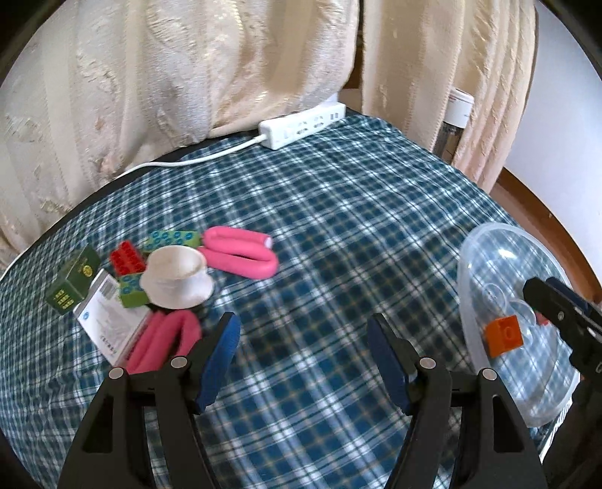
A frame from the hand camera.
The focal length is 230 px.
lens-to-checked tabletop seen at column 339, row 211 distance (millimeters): 245
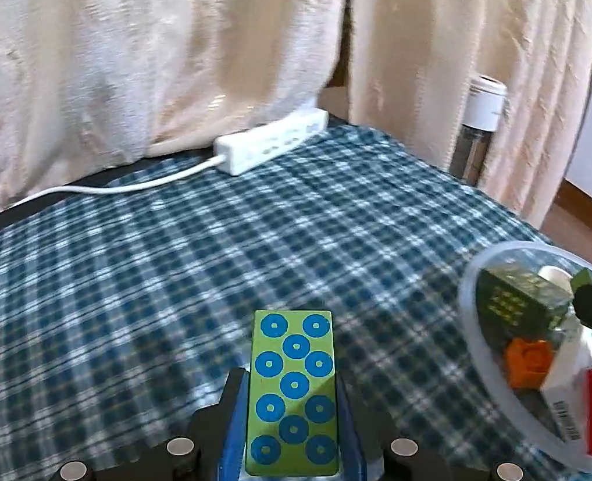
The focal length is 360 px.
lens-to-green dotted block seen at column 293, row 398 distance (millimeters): 104
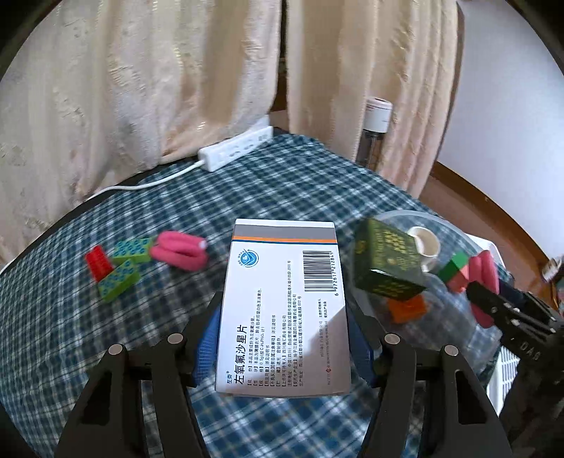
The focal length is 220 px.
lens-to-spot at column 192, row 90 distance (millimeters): 346
